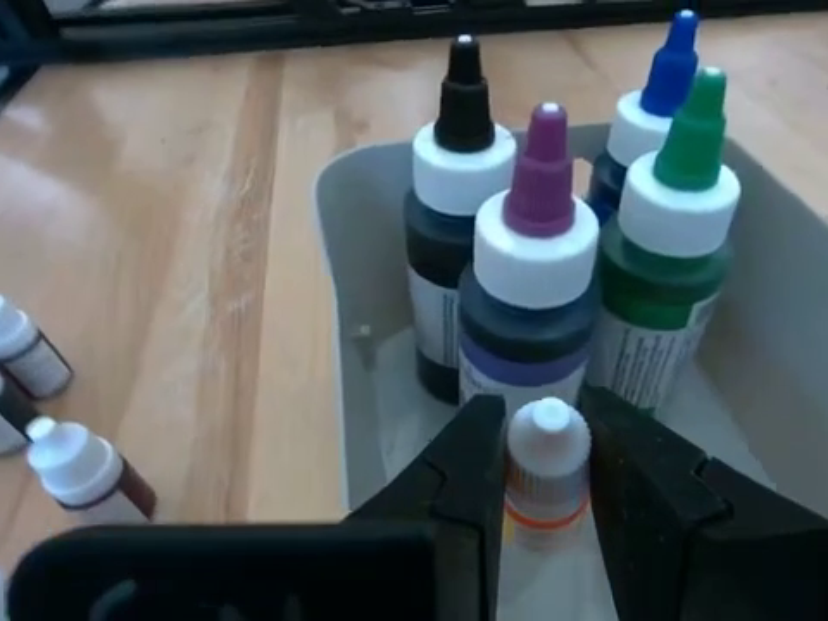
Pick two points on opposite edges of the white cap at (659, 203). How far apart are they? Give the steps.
Real span: about 2.6 cm
Opposite edges: (621, 196), (731, 218)
Span in pixels = sqrt((731 - 621)^2 + (218 - 196)^2) = 112 px
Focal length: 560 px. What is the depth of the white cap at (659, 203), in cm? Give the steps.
Distance = focal length * real span / span in pixels = 560 * 2.6 / 112 = 13.0 cm
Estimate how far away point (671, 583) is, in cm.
6.4
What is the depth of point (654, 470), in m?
0.07
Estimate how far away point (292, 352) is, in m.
0.23
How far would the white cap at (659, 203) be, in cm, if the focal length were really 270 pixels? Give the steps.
Distance = focal length * real span / span in pixels = 270 * 2.6 / 112 = 6.3 cm
